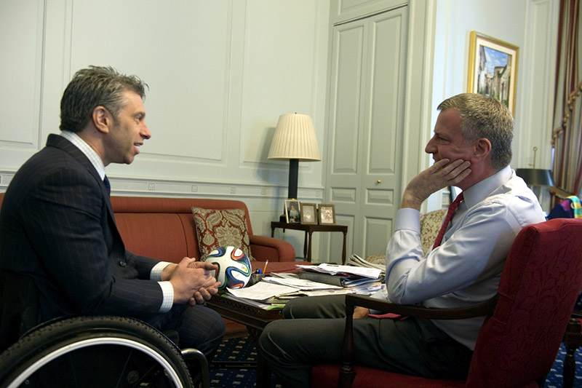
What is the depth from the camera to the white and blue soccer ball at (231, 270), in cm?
209.4
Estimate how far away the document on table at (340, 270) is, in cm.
234.6
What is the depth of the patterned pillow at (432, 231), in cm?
377.7
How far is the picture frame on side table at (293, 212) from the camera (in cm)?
453.5
